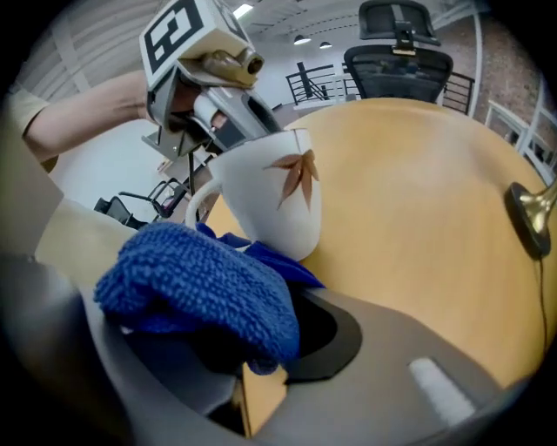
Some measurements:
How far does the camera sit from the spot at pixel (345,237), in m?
0.131 m
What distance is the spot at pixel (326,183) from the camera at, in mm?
181 mm
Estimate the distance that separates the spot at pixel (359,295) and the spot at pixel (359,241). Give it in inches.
2.1 in
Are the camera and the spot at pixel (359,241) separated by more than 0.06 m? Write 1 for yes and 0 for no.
1
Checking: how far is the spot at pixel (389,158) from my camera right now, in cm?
16.3 cm
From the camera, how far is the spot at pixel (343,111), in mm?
322 mm
